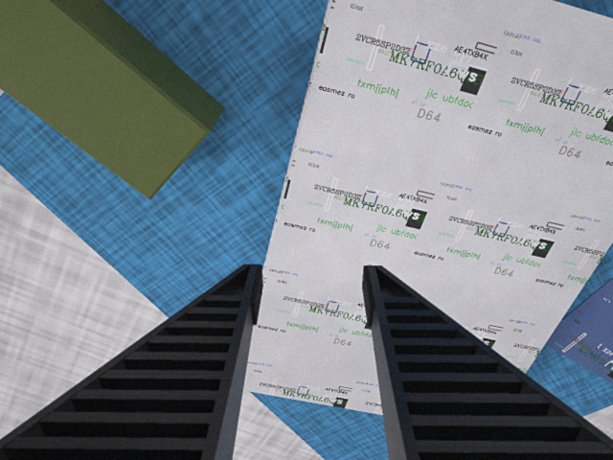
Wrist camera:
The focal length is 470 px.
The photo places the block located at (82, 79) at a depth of 16.9 cm.
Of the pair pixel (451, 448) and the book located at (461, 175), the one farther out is the book located at (461, 175).
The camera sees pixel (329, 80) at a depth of 19.0 cm.
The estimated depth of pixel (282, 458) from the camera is 33.1 cm.
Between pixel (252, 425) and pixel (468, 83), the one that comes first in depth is pixel (468, 83).
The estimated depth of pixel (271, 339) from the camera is 26.0 cm.
